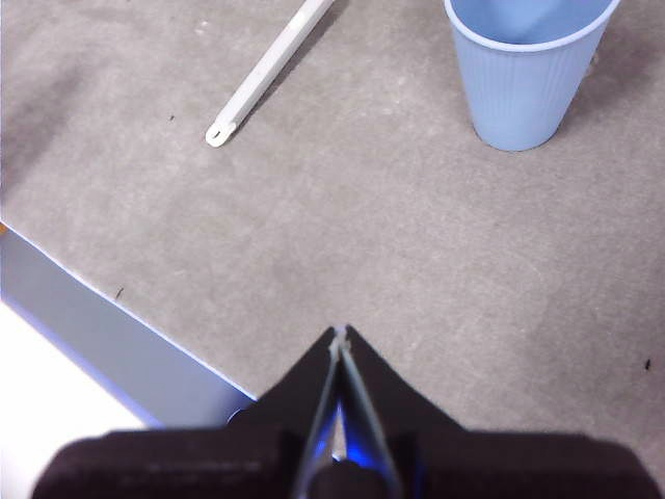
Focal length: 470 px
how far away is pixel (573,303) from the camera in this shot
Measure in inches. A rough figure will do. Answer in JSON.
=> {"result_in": 11}
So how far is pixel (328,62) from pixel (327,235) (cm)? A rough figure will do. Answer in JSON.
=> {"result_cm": 15}
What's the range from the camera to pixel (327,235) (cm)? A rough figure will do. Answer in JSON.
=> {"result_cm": 33}
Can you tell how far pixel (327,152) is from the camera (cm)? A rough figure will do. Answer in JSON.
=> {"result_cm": 35}
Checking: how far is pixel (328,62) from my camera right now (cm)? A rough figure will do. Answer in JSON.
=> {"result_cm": 38}
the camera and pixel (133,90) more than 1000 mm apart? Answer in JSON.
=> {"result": false}
